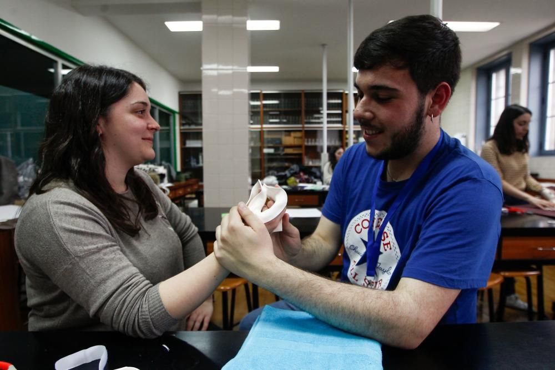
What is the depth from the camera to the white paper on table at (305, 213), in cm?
240.8
